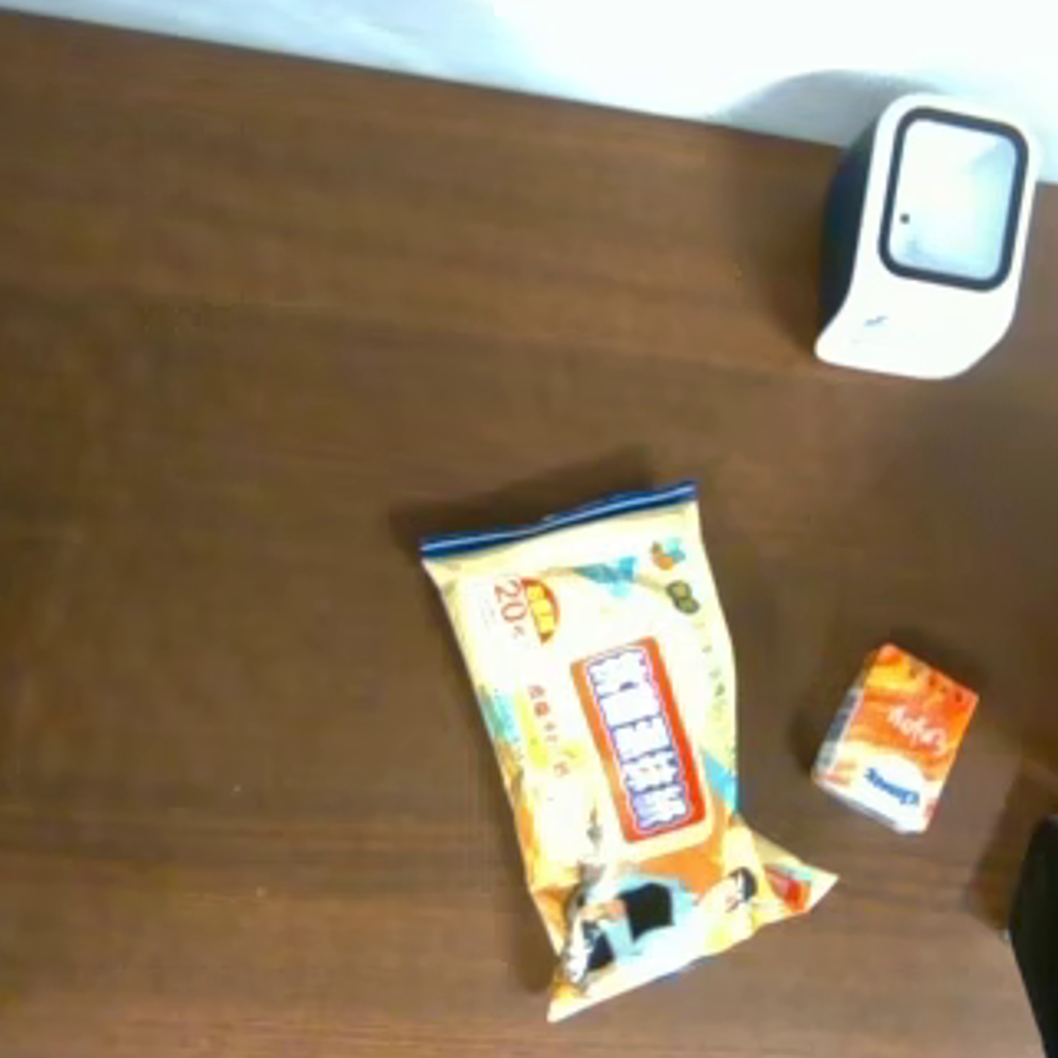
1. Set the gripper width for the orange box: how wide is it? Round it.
Around 6 centimeters
